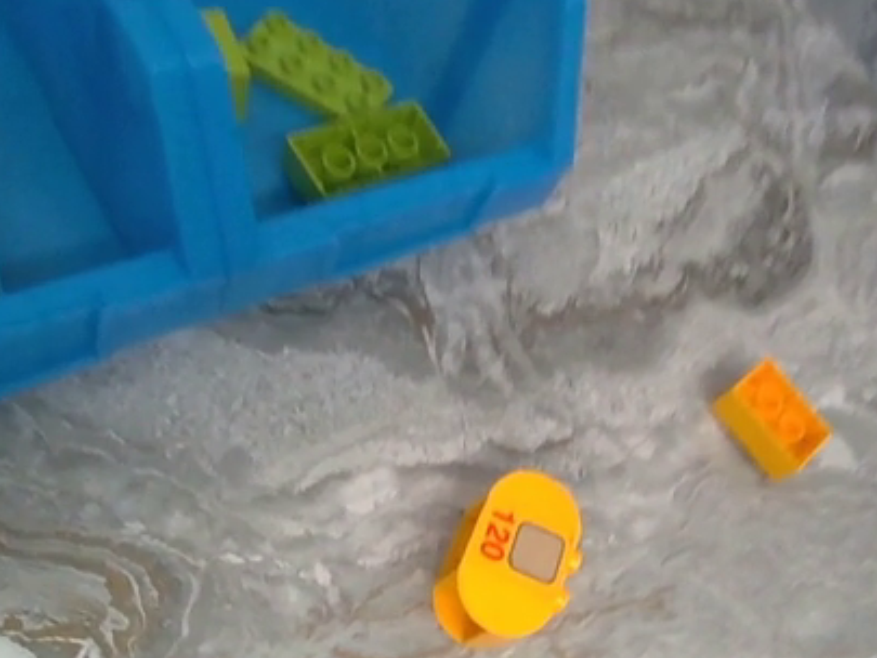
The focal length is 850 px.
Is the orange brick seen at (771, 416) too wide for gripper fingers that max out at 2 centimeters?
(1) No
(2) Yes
(2)
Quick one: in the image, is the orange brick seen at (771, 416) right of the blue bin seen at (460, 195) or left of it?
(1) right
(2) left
(1)
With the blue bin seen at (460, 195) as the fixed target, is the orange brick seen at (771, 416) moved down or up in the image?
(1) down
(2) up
(2)
